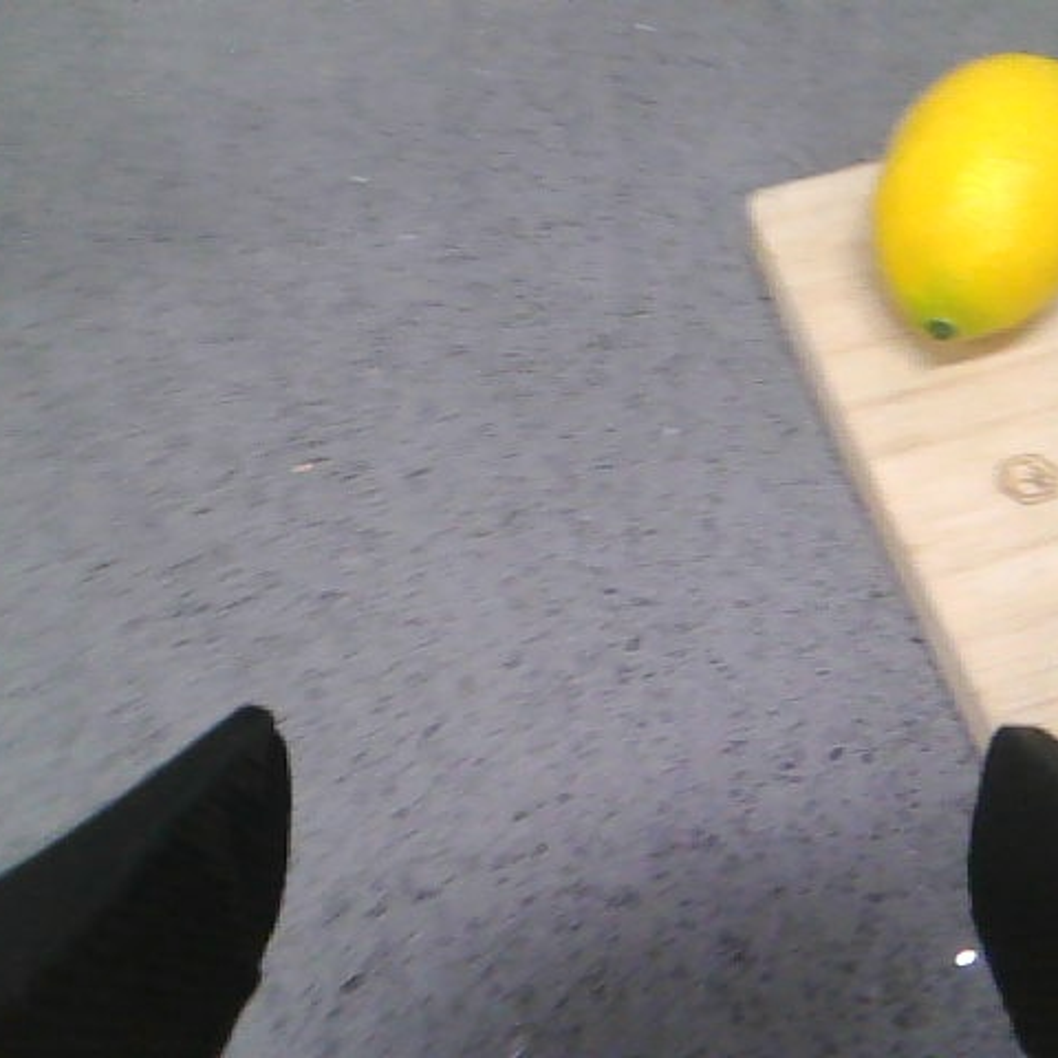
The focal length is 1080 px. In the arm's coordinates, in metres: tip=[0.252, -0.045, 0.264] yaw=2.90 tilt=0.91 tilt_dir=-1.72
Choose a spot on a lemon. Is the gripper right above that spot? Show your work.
Lemon: pixel (999, 175)
Where the gripper would land: (689, 983)
Error right in the picture ~ 0.083 m
Error up in the picture ~ 0.184 m
Picture right, in the arm's axes = (cos(yaw), sin(yaw)) = (cos(2.90), sin(2.90)) = (-0.971, 0.239)
Picture up, in the arm's axes = (-sin(yaw), cos(yaw)) = (-0.239, -0.971)
Move = error right * picture right + error up * picture up = 0.083 * (-0.971, 0.239) + 0.184 * (-0.239, -0.971) = (-0.125, -0.159) m
Goal = tip + move = (0.252, -0.045) + (-0.125, -0.159) = (0.127, -0.204) m
Length of the move = sqrt((-0.125)**2 + (-0.159)**2) = 0.202 m
Lined up (within 0.02 m)? 0.202 >= 0.02, so no
